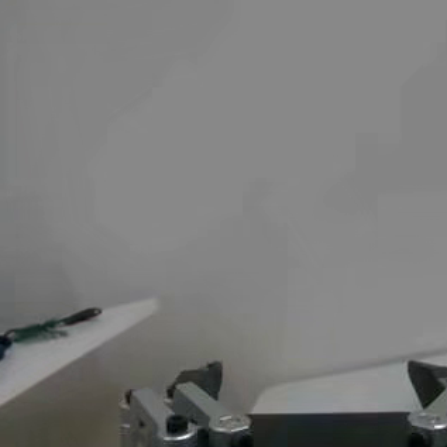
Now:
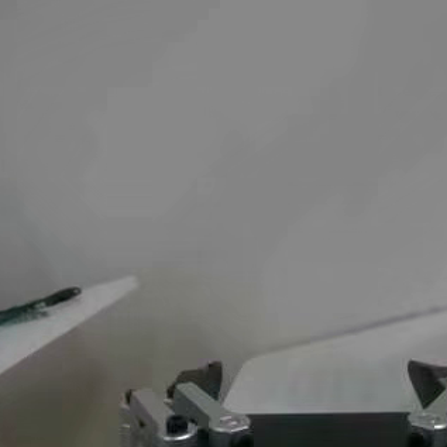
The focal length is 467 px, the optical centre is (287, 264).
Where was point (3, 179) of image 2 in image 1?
[32, 197]
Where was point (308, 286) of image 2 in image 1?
[328, 318]
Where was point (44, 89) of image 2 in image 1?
[78, 111]
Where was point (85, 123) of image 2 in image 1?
[115, 145]
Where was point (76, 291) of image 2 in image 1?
[97, 311]
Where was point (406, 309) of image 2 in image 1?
[429, 346]
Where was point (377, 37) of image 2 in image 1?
[409, 72]
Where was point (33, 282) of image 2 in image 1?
[53, 299]
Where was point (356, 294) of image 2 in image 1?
[377, 327]
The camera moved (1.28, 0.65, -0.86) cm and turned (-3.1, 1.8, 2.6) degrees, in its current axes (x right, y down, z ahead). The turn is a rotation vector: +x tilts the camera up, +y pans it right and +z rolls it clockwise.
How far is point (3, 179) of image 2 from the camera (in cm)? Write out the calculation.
Match in image 1: (32, 197)
Lens distortion: small
Corrected for the turn = (32, 197) rotated by (3.1, -1.8, -2.6) degrees = (7, 182)
Disparity in x = 7 - 3 = 4 px, too small to triangulate
Depth: about 85.7 cm
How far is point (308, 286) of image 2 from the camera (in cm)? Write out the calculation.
Match in image 1: (328, 318)
Lens distortion: small
Corrected for the turn = (328, 318) rotated by (3.1, -1.8, -2.6) degrees = (315, 291)
Disparity in x = 315 - 308 = 7 px, too small to triangulate
Depth: about 80.8 cm
